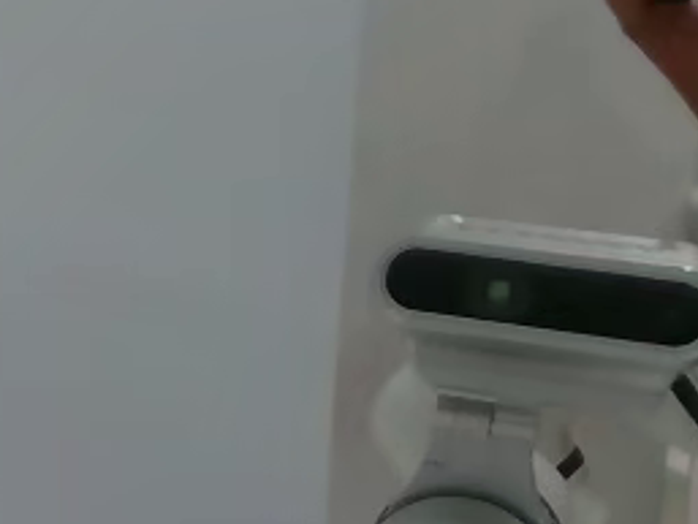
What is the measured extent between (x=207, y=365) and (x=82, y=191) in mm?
108

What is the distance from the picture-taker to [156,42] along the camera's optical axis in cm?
82.8

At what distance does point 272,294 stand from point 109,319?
8.4 centimetres

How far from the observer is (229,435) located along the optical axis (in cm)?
83.8

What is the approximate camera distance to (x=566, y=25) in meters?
1.664

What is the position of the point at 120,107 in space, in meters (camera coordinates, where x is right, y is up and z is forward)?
(-0.113, 0.077, 0.826)

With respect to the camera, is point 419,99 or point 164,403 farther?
point 419,99

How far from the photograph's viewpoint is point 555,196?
65.57 inches

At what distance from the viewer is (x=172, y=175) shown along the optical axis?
0.830 metres

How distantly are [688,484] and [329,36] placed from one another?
1051 mm

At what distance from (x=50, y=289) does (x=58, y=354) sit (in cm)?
3.3

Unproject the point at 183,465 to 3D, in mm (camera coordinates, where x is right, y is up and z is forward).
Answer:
(-84, -104, 835)

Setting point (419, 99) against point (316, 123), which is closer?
point (316, 123)

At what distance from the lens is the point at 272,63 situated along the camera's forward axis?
83.7 centimetres

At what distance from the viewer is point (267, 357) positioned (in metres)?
0.840

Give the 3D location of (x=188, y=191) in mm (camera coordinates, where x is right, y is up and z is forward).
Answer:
(-80, 36, 832)

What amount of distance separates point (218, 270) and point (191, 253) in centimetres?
1.6

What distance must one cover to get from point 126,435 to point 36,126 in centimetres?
16.2

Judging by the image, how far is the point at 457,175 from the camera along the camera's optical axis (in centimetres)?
164.8

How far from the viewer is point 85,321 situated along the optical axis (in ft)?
2.710
